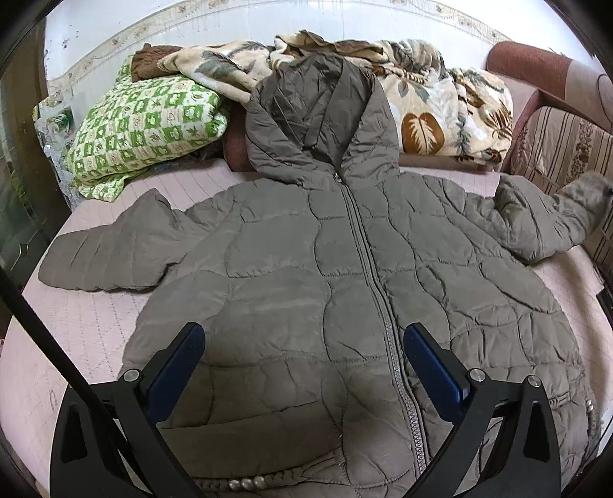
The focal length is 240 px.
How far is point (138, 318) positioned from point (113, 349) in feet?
0.223

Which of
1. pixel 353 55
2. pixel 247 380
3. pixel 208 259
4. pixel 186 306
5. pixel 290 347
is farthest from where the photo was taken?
pixel 353 55

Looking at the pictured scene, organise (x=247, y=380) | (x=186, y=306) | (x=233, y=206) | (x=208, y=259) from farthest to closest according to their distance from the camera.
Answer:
(x=233, y=206)
(x=208, y=259)
(x=186, y=306)
(x=247, y=380)

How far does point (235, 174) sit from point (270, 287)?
1.245ft

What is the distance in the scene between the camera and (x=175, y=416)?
0.424 ft

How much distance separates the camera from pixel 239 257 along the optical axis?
0.832 feet

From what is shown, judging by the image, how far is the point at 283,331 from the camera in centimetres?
18.6

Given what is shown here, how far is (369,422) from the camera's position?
0.419ft

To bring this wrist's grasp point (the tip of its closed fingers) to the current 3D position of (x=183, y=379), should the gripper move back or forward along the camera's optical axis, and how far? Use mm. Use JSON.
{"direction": "back", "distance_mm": 51}

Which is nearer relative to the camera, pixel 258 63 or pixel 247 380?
pixel 247 380

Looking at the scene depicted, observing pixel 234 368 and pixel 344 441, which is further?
pixel 234 368

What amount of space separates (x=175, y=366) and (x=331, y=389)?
0.115 m

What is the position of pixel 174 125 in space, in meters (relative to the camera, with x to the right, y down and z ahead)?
(-0.259, -0.259, 0.363)

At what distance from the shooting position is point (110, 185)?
436mm

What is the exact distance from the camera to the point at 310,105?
0.368m

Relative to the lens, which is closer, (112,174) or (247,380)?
(247,380)

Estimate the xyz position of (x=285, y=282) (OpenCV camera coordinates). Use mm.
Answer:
(-19, 26, 225)

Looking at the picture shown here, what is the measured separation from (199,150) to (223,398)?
545 mm

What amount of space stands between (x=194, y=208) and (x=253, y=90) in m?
0.234

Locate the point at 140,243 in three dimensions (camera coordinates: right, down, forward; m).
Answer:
(-0.205, -0.016, 0.241)

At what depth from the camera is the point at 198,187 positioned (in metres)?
0.444

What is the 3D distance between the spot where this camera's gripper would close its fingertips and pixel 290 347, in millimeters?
61

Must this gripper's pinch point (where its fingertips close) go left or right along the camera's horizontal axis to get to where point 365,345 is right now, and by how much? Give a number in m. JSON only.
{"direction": "right", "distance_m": 0.049}

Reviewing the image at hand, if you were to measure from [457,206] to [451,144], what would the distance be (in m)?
0.242

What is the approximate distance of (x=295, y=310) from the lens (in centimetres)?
20.1

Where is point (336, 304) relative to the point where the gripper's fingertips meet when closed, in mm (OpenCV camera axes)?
(28, 9, 78)

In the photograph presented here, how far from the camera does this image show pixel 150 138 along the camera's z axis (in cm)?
37.3
